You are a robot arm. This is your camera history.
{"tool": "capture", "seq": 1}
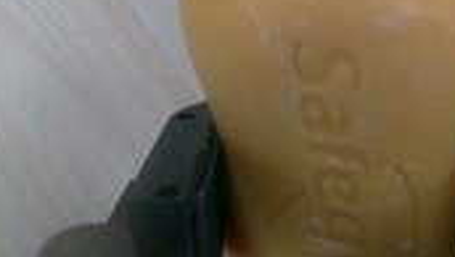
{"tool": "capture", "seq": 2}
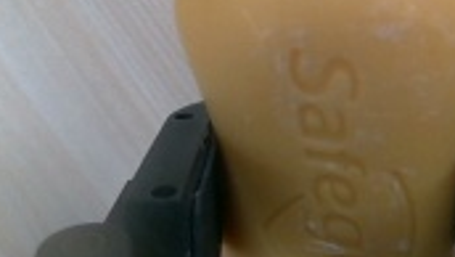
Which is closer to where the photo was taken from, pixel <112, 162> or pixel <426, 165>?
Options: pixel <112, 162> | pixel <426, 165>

pixel <426, 165>

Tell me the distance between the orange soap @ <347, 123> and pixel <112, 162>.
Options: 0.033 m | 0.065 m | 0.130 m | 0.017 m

0.130 m

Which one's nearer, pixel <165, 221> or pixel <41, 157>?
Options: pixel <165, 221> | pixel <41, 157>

pixel <165, 221>

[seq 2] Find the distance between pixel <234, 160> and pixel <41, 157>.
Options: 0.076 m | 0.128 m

0.128 m

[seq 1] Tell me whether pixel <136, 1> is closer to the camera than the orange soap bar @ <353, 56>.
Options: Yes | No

No

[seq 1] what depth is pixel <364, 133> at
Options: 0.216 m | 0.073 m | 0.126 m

0.073 m

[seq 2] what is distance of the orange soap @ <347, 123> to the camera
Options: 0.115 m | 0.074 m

0.074 m

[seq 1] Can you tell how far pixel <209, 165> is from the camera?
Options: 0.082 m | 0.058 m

0.082 m

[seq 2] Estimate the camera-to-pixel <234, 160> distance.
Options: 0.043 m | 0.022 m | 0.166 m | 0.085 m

0.085 m

